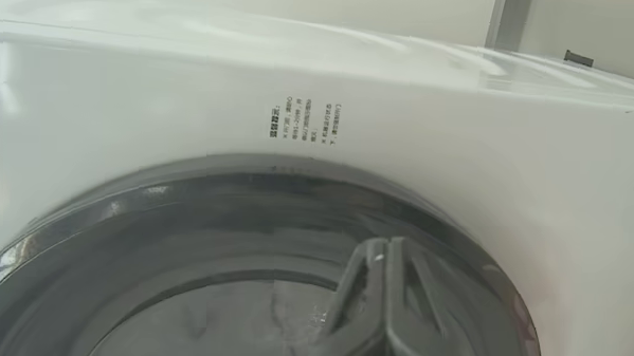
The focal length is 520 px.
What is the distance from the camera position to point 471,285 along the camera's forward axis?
40.0 centimetres

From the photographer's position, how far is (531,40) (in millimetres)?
1009

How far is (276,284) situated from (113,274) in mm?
119

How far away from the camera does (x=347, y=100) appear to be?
0.383 metres

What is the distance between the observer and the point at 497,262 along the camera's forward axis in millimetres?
424

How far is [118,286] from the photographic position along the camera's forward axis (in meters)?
0.399

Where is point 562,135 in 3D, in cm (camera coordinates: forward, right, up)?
(40.1, 19.7, 3.6)

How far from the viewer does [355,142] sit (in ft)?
1.279

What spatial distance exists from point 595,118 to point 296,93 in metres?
0.237

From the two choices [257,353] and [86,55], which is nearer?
[86,55]

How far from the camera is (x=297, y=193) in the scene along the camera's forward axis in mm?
370

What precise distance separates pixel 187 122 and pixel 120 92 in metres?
0.044

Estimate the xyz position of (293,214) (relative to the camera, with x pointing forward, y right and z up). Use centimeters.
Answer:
(37.9, -1.6, -2.7)

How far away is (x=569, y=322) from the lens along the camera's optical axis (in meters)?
0.450

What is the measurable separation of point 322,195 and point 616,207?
26.2 cm

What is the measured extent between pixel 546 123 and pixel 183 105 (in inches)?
10.57

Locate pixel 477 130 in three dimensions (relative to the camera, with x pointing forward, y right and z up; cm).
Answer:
(39.5, 12.3, 3.7)

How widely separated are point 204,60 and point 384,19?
65.7cm

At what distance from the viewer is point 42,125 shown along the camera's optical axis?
376 mm
